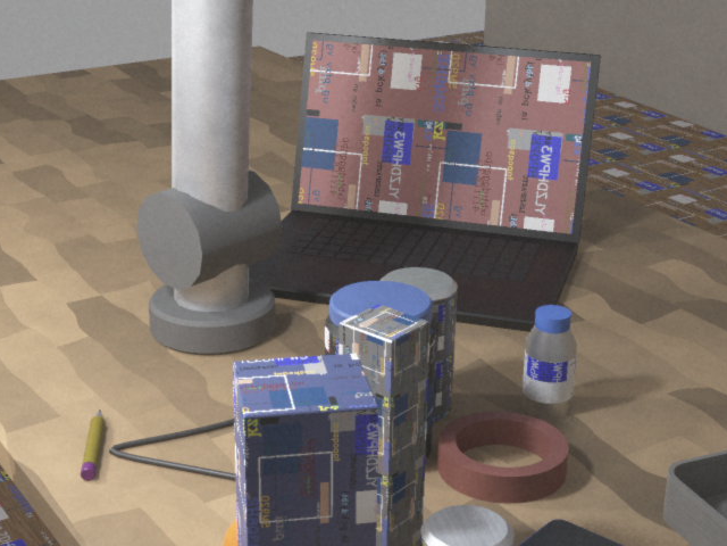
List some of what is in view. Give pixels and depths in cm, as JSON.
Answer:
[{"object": "bottle", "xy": [549, 364], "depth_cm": 113.3}, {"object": "marker", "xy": [92, 447], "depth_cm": 107.3}, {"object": "laptop", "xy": [437, 172], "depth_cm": 154.1}]

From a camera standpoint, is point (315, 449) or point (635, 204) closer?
point (315, 449)

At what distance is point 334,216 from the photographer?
1573mm

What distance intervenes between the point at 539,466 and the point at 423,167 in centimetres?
58.3

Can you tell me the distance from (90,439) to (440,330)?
30.0 cm

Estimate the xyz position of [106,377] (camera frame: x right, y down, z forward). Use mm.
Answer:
(-234, 95, 1213)

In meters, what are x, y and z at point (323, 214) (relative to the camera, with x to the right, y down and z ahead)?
(-0.048, -0.069, 1.579)

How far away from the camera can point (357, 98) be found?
1.559 m

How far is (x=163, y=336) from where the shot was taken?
4.147 ft

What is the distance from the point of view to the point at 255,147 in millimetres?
1859

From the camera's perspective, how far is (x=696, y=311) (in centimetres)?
136.7

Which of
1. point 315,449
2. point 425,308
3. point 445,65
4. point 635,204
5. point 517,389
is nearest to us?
point 315,449

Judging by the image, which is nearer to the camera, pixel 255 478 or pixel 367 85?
pixel 255 478

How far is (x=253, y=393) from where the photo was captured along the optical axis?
76.1 centimetres

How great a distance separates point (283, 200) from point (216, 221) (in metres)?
0.444

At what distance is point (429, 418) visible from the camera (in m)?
1.067

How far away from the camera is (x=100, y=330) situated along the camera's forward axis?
4.278 ft

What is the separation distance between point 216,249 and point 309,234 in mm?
308
